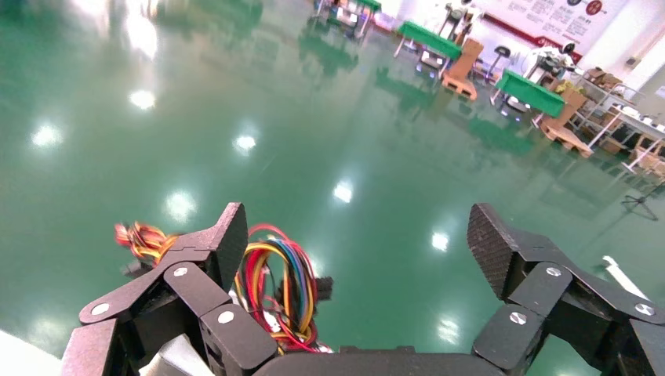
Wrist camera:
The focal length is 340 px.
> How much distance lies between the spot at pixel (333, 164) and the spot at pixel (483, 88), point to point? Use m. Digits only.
4.80
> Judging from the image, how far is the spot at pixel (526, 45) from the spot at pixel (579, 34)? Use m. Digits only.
0.92
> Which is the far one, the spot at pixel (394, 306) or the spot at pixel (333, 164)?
spot at pixel (333, 164)
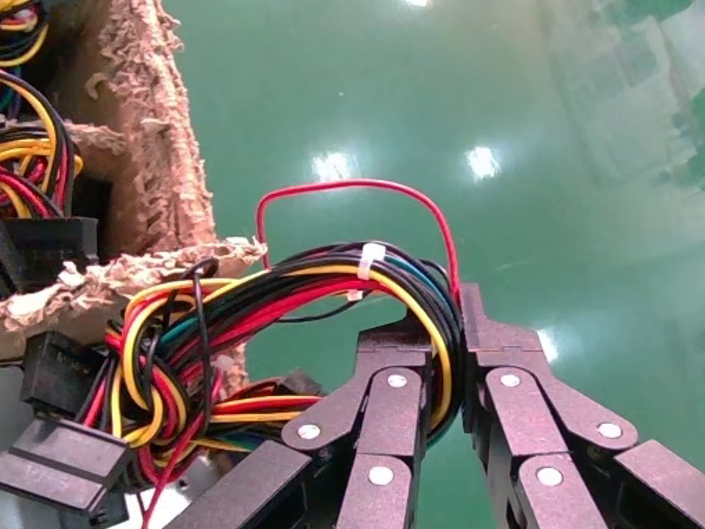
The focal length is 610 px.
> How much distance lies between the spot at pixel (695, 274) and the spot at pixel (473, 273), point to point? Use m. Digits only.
1.65
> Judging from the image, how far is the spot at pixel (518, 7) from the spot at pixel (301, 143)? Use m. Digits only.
1.42
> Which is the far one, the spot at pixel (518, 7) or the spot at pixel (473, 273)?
spot at pixel (518, 7)
